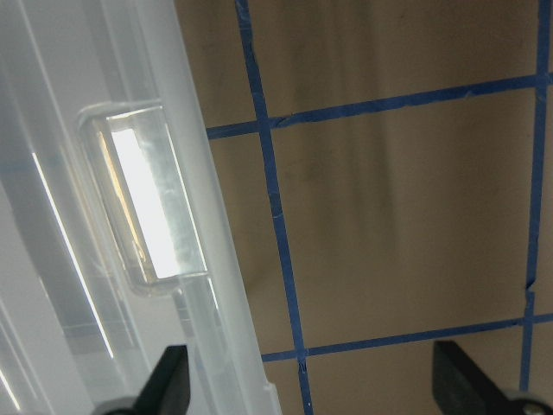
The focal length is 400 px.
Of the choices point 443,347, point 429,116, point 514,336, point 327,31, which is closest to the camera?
point 443,347

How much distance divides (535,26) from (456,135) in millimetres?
102

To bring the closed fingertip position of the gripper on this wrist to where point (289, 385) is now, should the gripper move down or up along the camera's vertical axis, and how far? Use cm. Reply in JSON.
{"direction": "down", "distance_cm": 13.6}

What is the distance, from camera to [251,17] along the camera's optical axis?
1.042ft

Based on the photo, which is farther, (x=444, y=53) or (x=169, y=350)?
(x=444, y=53)

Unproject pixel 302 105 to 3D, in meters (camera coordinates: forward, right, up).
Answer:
(0.340, 0.021, 0.087)

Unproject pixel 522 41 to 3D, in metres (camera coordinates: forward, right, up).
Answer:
(0.326, 0.199, 0.136)

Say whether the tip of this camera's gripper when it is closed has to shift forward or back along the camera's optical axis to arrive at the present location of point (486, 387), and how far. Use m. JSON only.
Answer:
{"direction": "back", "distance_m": 0.048}

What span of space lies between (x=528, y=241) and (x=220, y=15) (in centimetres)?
34.6

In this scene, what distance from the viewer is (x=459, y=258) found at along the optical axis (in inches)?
15.35

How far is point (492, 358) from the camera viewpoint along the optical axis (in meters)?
0.43

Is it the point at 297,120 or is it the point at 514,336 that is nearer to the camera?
the point at 297,120

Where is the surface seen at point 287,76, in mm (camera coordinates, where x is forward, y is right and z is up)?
(333, 7, 108)

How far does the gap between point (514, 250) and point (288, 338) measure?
23.9 cm

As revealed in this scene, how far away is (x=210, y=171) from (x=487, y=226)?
301 mm

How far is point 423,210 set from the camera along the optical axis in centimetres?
37.3

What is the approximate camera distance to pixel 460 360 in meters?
0.13

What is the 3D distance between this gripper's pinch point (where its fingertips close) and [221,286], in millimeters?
54

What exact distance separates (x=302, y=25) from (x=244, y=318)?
0.24 metres

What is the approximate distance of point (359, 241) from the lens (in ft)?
1.25

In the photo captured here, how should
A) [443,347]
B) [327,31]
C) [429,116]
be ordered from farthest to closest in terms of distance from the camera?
[429,116]
[327,31]
[443,347]

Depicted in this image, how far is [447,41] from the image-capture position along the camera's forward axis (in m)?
0.33

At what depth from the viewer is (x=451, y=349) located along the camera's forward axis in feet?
0.44

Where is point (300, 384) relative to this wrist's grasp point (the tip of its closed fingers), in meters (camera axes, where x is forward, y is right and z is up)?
(0.277, 0.012, -0.135)

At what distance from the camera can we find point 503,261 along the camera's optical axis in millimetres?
392

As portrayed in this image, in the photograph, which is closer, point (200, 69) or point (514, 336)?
point (200, 69)

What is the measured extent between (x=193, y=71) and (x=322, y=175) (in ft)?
0.46
